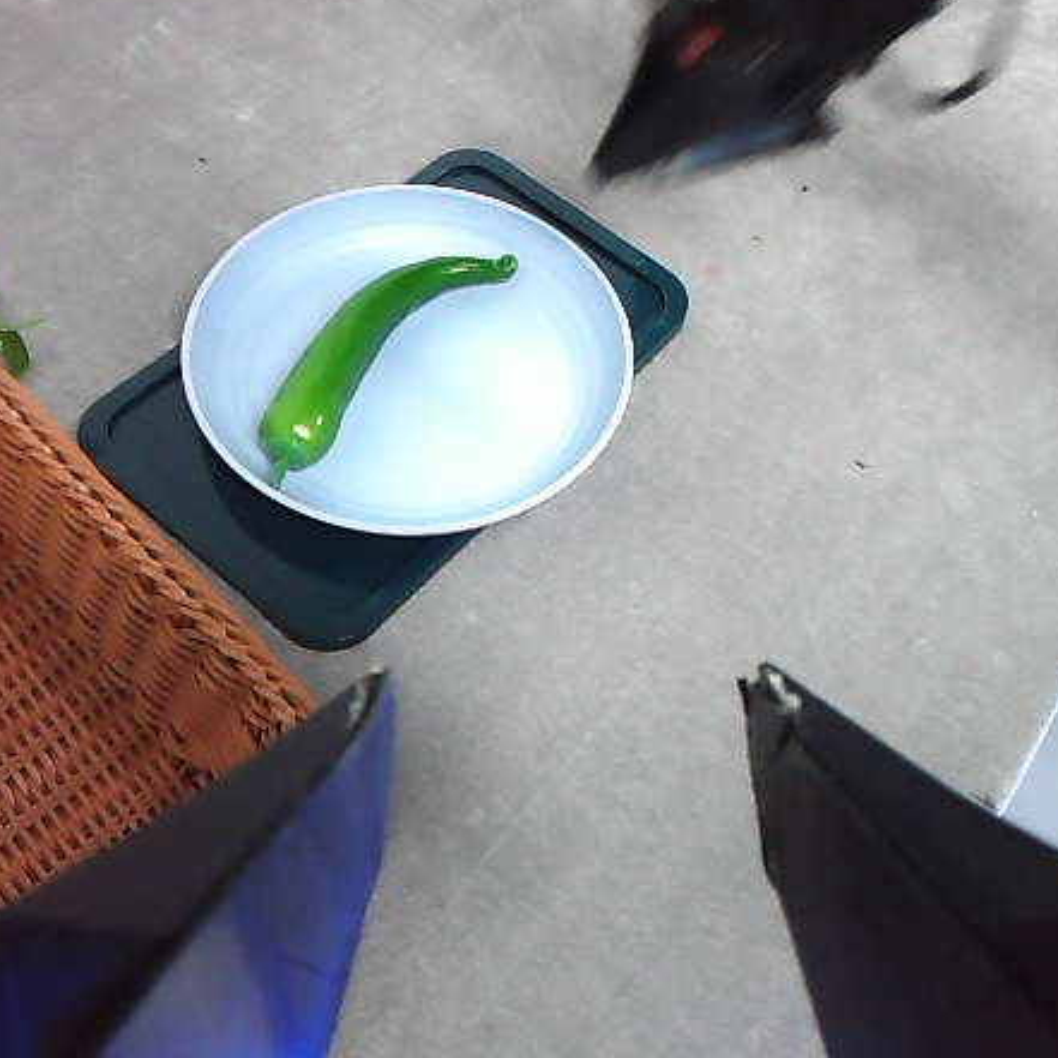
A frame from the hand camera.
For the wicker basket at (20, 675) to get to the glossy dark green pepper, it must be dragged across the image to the right.
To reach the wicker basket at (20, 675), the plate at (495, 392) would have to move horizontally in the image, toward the left.
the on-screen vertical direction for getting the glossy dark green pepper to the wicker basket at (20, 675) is down
